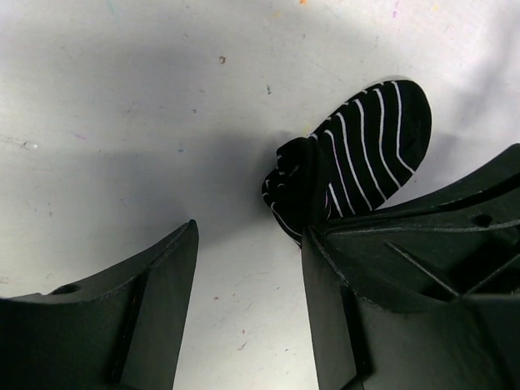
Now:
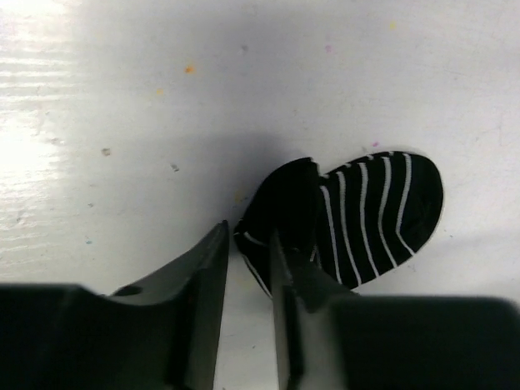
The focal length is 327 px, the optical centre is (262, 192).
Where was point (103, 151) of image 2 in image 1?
[220, 58]
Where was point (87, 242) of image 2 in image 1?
[180, 149]
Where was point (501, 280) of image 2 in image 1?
hidden
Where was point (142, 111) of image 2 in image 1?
[260, 29]
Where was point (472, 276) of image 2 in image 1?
hidden
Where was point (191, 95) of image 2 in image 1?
[298, 25]
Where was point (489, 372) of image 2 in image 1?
on the gripper
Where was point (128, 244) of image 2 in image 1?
[212, 160]
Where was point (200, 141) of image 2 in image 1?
[293, 70]
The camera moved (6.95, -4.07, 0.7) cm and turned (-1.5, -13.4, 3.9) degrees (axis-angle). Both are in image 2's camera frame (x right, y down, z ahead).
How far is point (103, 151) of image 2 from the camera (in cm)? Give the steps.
In image 1: (220, 58)
Lens distortion: small
Without the rotation = (220, 58) rotated by (1.5, 13.4, -3.9) degrees = (287, 49)
Disparity in x = 287 − 103 = 184 px
Pixels from centre = 287 − 262 = 25 px
Depth = (focal length × move right − pixels from centre × move ahead) / disparity = (327 × 6.95 − 25 × 0.7) / 184 = (2272.65 − 17.5) / 184 = 2255.15 / 184 = 12.3 cm
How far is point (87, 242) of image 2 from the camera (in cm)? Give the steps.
In image 1: (180, 149)
Lens distortion: small
Without the rotation = (180, 149) rotated by (1.5, 13.4, -3.9) degrees = (255, 145)
Disparity in x = 255 − 87 = 168 px
Pixels from centre = 255 − 262 = -7 px
Depth = (focal length × move right − pixels from centre × move ahead) / disparity = (327 × 6.95 − (-7) × 0.7) / 168 = (2272.65 − (-4.9)) / 168 = 2277.55 / 168 = 13.6 cm
